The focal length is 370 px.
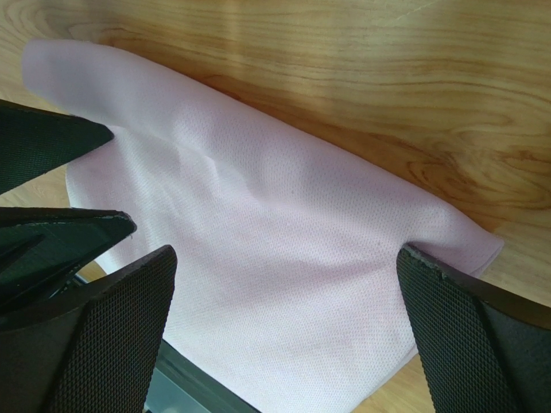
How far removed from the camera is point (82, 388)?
8.4 centimetres

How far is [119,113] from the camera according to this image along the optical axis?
0.182 metres

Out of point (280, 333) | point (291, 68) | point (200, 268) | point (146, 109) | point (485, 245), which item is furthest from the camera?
point (200, 268)

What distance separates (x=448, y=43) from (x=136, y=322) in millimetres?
122

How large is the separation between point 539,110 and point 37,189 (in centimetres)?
49.7

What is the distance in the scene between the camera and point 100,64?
174 mm

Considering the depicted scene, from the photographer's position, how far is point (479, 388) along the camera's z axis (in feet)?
0.274

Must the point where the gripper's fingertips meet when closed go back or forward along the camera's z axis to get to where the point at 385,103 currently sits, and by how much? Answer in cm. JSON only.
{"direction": "back", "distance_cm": 2.4}

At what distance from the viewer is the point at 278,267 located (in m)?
0.185

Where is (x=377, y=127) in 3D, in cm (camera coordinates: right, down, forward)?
(3.7, -2.9, 13.2)

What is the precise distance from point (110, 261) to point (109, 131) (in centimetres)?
9.8

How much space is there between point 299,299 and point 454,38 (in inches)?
5.17

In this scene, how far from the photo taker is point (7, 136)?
0.211 meters

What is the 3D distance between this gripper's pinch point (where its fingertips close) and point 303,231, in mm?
19

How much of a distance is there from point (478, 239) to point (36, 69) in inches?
8.64

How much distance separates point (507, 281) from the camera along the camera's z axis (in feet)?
0.439

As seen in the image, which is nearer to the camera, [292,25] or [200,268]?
[292,25]

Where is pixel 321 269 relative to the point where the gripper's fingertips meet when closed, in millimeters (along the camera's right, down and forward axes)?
(16, 12, 20)

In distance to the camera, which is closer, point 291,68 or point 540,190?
point 540,190

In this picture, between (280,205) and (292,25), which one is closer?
(292,25)

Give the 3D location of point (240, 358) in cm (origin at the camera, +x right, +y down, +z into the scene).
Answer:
(-2.2, 9.5, 23.2)

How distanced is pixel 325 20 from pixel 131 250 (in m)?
0.200

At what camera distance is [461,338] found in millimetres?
92

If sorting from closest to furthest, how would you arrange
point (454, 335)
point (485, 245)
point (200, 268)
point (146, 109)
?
1. point (454, 335)
2. point (485, 245)
3. point (146, 109)
4. point (200, 268)

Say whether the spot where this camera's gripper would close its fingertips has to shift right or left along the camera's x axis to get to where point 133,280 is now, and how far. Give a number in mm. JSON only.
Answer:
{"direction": "left", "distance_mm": 47}

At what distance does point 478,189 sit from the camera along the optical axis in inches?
4.78

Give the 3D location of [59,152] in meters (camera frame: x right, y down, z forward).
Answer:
(-0.130, -0.033, 0.228)
